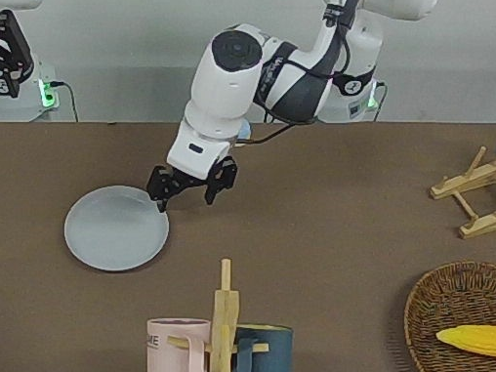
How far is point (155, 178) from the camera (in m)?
0.978
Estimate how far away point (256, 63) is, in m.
0.785
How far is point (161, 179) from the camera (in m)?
0.958
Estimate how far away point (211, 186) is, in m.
1.016
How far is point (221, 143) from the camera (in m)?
0.876
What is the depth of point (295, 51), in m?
0.860
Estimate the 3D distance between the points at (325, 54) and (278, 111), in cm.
10.2
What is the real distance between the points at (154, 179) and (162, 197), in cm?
4.0
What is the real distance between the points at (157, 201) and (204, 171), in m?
0.178
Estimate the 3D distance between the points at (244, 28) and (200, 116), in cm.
14.4
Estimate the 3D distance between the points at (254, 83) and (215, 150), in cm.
11.6
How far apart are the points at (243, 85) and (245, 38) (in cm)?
6.3
